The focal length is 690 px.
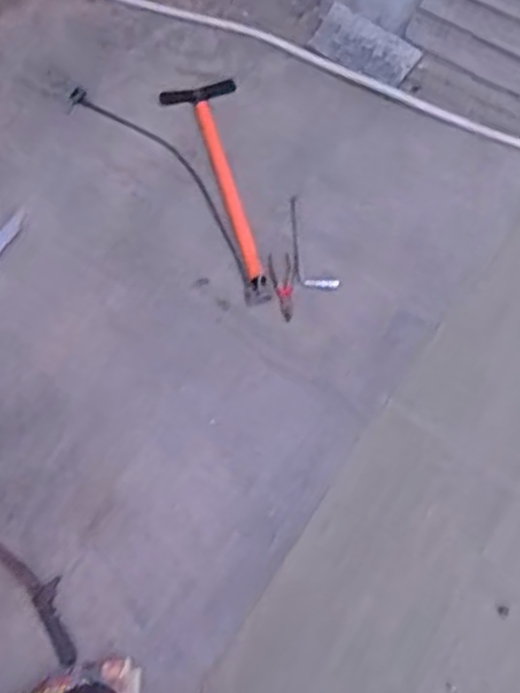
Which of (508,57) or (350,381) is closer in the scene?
(350,381)

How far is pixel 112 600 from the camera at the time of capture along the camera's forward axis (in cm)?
125.7

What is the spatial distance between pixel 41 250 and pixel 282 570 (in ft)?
2.858

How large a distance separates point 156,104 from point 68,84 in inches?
8.92

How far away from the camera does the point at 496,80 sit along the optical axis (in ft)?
5.802

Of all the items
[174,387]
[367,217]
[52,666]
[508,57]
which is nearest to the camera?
[52,666]

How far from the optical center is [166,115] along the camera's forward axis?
167.6 cm

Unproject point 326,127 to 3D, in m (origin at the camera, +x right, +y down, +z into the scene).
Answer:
(0.160, -0.528, 1.653)

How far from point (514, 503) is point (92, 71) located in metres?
1.380

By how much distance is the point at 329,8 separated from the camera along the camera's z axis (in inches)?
71.07

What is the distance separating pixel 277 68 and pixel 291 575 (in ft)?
3.947

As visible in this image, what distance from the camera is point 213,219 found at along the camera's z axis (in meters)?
1.562

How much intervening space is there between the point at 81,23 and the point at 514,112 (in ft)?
3.720

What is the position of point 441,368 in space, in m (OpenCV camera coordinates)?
(0.377, 0.045, 1.464)

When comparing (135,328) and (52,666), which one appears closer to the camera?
(52,666)

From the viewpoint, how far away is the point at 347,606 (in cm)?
125.3

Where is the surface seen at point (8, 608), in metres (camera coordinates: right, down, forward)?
(-0.453, 0.470, 1.245)

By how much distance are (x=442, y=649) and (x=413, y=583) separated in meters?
0.111

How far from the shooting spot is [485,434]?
1.395 meters

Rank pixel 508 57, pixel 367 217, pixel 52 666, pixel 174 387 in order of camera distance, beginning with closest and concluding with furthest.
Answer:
pixel 52 666
pixel 174 387
pixel 367 217
pixel 508 57

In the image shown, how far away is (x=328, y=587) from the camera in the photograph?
1269 mm

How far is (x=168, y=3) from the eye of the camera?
5.942ft
